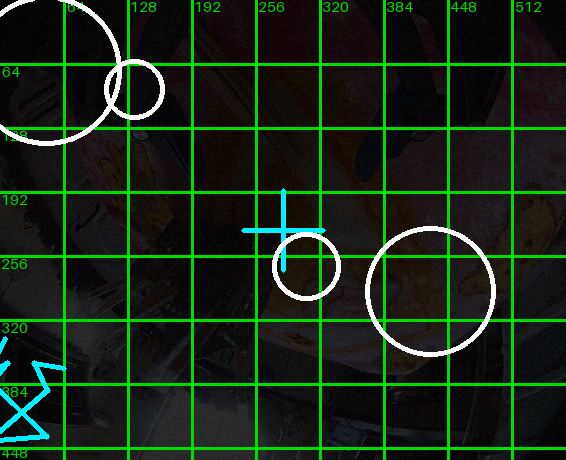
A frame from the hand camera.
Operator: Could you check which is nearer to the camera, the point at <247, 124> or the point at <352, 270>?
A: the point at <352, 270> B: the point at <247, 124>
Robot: B: the point at <247, 124>
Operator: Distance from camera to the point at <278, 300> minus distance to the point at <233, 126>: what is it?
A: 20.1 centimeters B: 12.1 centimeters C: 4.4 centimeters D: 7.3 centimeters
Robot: A: 20.1 centimeters
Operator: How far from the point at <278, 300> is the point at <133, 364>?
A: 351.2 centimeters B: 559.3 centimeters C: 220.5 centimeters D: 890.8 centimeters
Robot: C: 220.5 centimeters
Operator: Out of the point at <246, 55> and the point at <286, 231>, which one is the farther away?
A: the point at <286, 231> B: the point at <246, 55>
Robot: A: the point at <286, 231>
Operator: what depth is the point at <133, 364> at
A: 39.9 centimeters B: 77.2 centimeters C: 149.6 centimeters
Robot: C: 149.6 centimeters
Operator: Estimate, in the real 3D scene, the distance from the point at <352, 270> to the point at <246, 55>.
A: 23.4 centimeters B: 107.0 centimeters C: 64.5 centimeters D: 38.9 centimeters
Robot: A: 23.4 centimeters
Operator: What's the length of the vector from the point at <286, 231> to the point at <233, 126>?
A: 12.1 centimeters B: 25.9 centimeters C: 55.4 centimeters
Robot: A: 12.1 centimeters
